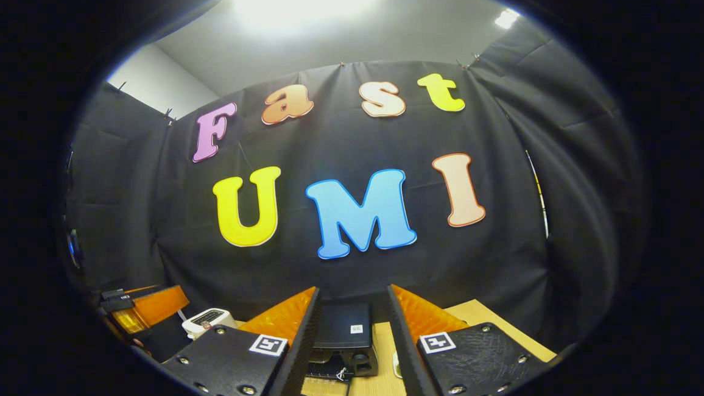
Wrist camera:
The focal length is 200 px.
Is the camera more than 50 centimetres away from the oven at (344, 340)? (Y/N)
N
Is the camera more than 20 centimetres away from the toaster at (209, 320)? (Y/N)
Y
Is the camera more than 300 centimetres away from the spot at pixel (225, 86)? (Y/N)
N
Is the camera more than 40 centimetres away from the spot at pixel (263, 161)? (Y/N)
Y
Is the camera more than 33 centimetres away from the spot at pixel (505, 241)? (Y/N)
Y
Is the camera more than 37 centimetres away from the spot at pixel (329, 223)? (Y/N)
Y
